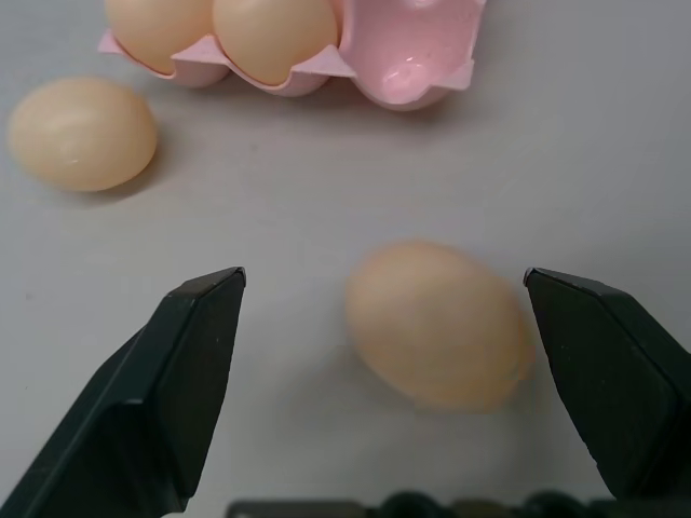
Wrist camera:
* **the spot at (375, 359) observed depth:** 10.8 cm.
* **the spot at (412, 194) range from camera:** 13.6 cm.
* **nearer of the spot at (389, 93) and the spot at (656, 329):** The spot at (656, 329).
